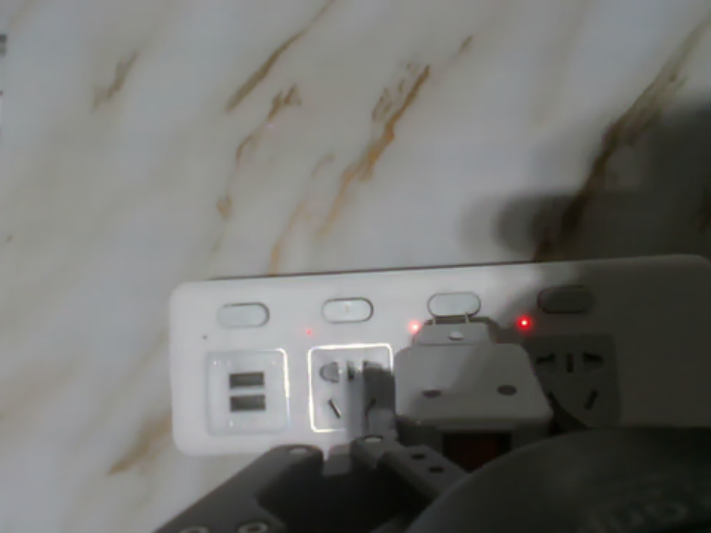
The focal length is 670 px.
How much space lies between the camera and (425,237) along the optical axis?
0.29 metres

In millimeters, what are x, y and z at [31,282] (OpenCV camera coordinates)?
(-149, 7, 308)

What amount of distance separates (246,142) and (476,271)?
120 mm

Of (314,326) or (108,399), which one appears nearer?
(314,326)

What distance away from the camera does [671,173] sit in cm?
28.6

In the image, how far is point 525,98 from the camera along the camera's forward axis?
293 mm

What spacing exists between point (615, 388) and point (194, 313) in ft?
0.54

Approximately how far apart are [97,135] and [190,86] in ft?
0.16

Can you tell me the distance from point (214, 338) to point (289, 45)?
0.446 feet

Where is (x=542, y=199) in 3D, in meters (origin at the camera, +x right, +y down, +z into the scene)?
(0.081, -0.029, 0.290)

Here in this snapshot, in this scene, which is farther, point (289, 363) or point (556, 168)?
point (556, 168)

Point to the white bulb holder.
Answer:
(465,379)

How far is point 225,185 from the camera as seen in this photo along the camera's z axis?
302mm

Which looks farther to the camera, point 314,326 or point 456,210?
point 456,210

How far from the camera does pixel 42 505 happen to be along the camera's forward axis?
30.3cm

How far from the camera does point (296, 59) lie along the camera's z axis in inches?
11.88

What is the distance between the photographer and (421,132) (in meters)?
0.30

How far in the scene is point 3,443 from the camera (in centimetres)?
30.6
